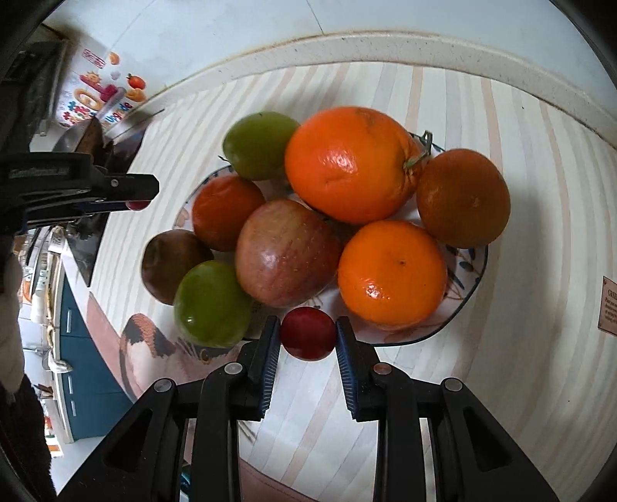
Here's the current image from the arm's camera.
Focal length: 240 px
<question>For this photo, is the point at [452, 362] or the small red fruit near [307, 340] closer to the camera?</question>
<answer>the small red fruit near [307, 340]</answer>
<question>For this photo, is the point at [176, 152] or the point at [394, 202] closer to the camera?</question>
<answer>the point at [394, 202]</answer>
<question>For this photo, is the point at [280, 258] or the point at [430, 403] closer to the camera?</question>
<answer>the point at [430, 403]</answer>
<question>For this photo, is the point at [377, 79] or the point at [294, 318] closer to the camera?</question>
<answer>the point at [294, 318]</answer>
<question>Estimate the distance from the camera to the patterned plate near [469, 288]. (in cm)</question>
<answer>around 11.7 centimeters</answer>
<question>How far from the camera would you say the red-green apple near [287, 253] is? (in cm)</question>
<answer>around 12.2 centimeters</answer>
